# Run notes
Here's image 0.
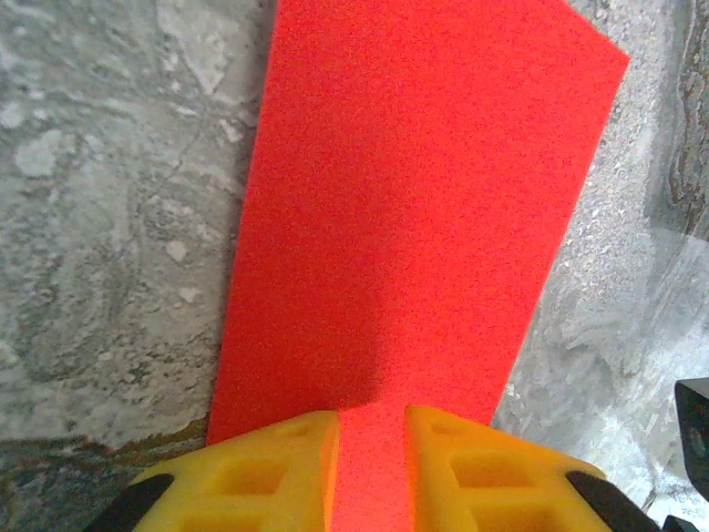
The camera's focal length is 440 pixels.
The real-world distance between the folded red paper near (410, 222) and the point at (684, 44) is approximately 112 millimeters.
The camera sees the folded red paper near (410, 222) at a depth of 81 millimeters.
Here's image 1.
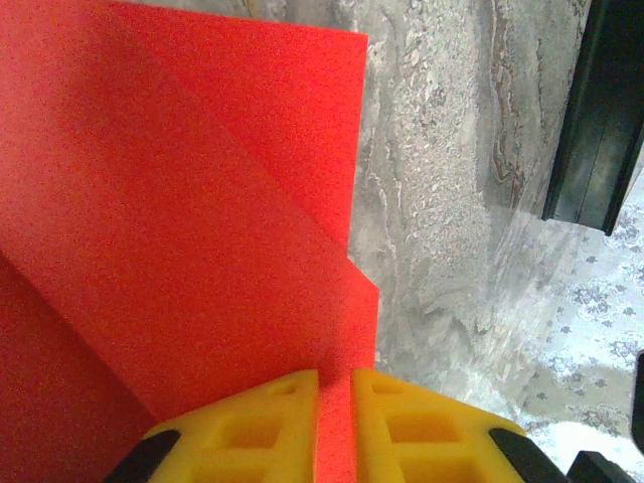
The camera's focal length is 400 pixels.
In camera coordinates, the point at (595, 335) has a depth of 576 millimeters.
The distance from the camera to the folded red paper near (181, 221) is 60 millimeters.
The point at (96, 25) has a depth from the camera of 47 millimeters.
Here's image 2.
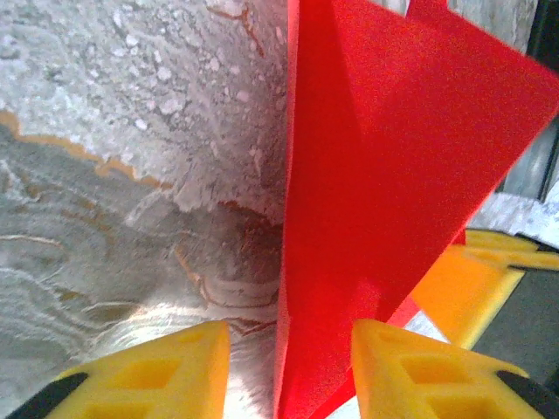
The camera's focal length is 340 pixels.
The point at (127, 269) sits 89 millimeters from the camera.
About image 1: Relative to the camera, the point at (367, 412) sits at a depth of 68 millimeters.
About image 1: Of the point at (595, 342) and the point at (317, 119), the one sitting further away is the point at (595, 342).
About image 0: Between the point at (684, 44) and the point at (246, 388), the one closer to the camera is the point at (246, 388).
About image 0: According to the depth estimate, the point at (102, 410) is 60 millimeters from the camera.
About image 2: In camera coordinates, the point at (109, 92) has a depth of 75 millimeters.
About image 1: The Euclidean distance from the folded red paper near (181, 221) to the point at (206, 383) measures 31 millimeters.
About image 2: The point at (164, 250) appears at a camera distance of 96 millimeters.
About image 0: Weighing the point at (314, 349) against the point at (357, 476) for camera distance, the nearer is the point at (314, 349).
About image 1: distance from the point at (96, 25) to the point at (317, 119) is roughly 37 millimeters
